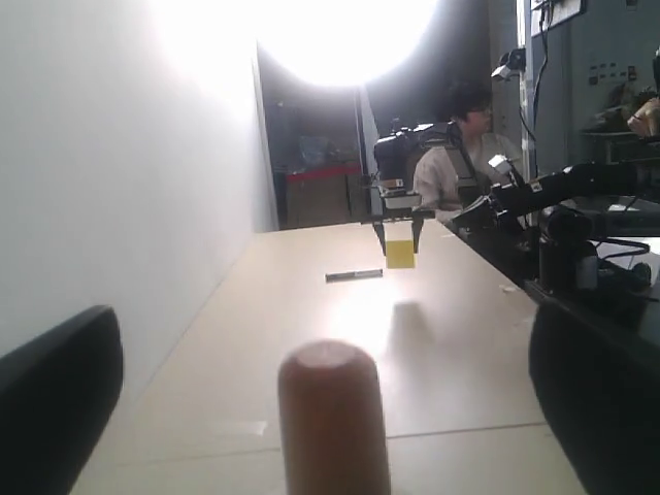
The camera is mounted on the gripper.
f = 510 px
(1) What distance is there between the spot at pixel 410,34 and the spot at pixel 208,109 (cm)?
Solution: I get 127.8 cm.
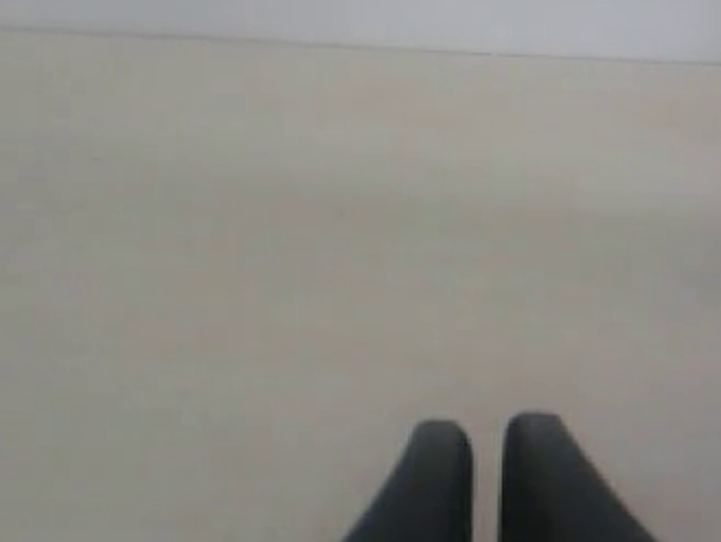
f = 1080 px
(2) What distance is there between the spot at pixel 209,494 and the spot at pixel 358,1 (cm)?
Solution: I get 40.2 cm.
